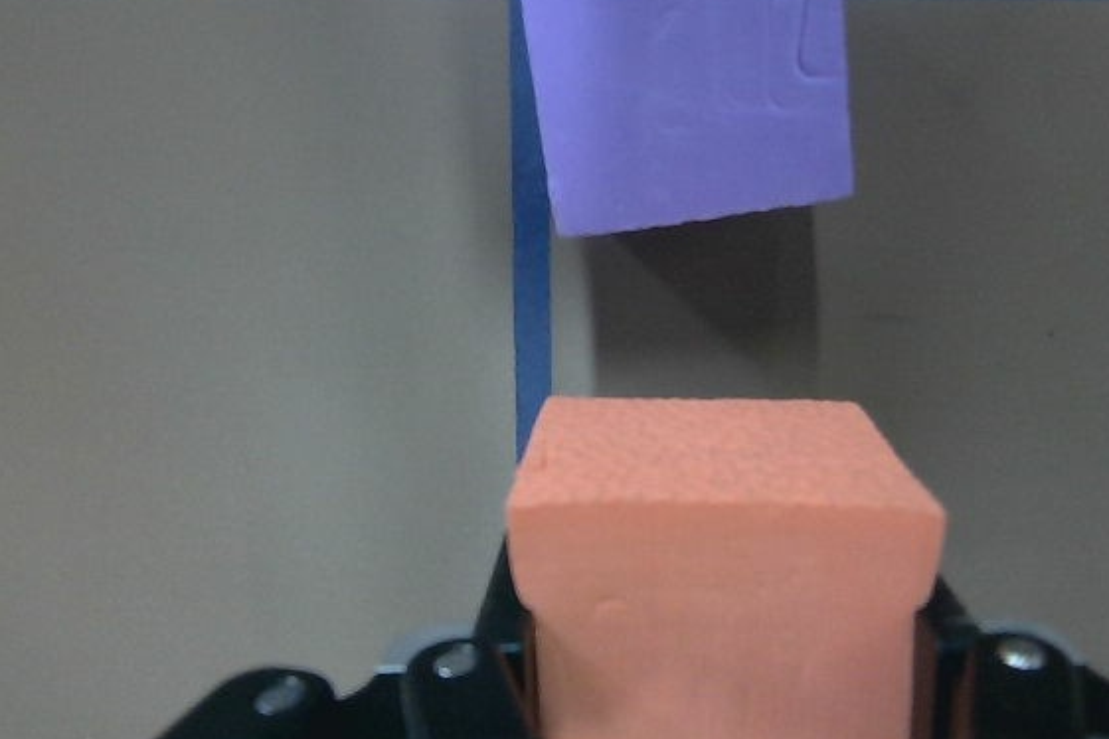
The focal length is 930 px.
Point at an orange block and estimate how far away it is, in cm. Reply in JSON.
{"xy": [726, 558], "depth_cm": 12.5}
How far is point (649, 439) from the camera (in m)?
0.150
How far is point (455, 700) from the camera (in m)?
0.101
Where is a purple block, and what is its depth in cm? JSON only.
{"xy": [686, 34], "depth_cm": 16.8}
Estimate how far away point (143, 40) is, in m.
0.234
